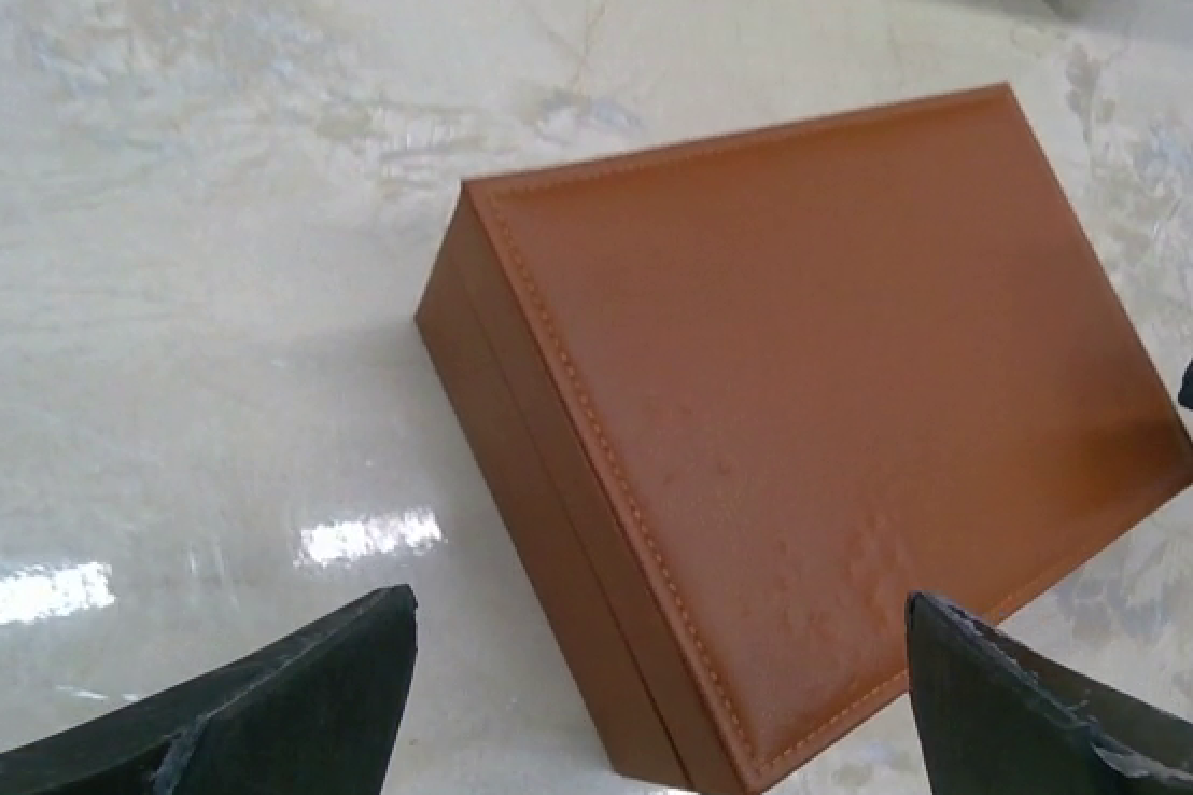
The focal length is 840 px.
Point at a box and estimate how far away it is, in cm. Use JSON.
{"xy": [782, 380], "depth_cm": 24.1}
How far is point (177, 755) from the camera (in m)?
0.080
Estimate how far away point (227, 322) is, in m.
0.258
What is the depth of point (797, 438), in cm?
23.9
